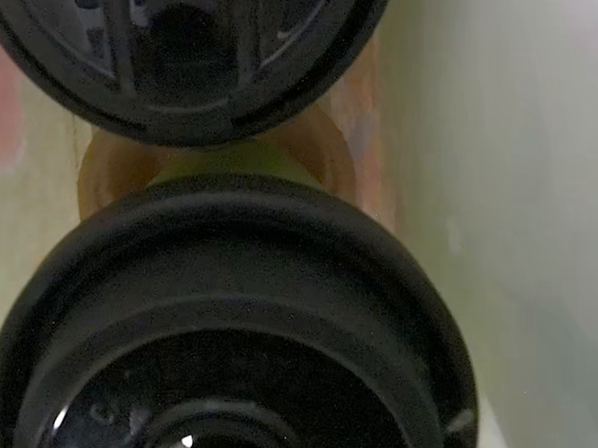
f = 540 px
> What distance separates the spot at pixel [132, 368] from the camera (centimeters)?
7.5cm
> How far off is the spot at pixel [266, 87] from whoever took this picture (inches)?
4.2in
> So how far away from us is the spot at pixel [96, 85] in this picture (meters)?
0.102m
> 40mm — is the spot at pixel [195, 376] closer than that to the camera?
no
